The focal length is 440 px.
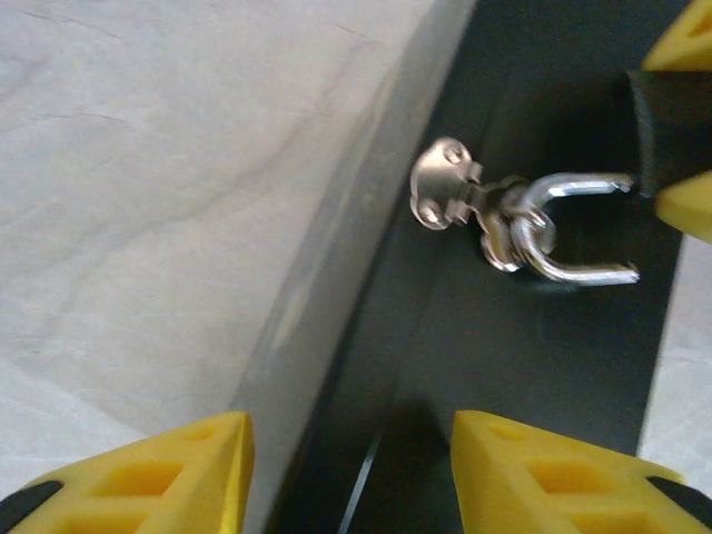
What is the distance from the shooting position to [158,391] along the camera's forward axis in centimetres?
24.1

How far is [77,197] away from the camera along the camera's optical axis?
245 millimetres

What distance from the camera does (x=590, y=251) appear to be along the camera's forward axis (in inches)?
4.36

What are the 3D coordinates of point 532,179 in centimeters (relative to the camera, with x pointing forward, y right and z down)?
(10.9, 4.6, -2.2)

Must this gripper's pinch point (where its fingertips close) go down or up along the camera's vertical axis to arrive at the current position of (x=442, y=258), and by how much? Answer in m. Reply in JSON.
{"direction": "up", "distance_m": 0.037}

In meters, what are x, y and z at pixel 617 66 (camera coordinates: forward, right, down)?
(0.119, 0.074, -0.056)

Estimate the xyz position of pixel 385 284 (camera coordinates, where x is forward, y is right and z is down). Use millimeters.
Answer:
(95, 8, 3)

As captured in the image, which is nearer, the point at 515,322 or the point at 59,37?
the point at 515,322

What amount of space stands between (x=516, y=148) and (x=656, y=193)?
33mm

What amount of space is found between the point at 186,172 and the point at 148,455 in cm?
22.1

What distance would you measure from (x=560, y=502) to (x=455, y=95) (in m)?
0.087

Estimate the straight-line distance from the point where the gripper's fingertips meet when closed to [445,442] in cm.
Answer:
2.0

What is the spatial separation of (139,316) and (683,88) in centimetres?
25.3

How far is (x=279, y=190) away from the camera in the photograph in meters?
0.276

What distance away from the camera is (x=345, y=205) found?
28.6cm

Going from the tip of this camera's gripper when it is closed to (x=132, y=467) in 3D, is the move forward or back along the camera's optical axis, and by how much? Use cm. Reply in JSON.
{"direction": "back", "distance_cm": 2.3}

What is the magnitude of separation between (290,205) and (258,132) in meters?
0.051

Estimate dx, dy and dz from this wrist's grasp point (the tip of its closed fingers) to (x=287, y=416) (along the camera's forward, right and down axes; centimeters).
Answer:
(16.4, -3.7, 5.2)

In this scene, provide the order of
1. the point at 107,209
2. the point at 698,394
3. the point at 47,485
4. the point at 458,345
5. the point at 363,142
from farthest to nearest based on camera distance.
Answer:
the point at 698,394 > the point at 363,142 > the point at 107,209 > the point at 458,345 > the point at 47,485

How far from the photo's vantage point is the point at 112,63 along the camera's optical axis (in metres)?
0.261

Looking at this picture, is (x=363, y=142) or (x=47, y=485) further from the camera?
(x=363, y=142)

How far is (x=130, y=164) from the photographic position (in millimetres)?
255

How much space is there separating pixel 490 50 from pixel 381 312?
0.071 m

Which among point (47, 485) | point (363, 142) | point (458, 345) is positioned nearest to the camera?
point (47, 485)

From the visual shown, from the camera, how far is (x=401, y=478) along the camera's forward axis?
0.090m

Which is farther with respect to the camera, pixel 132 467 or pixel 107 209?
pixel 107 209

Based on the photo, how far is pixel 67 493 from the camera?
2.37 inches
